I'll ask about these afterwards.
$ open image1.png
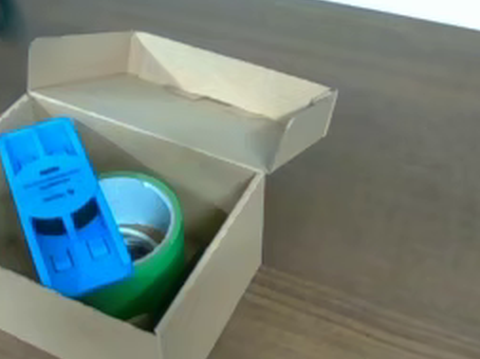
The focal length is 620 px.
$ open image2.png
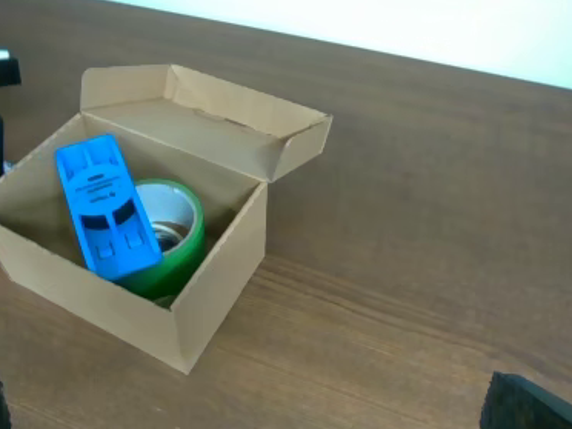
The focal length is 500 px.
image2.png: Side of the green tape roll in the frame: left.
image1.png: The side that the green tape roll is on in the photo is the left.
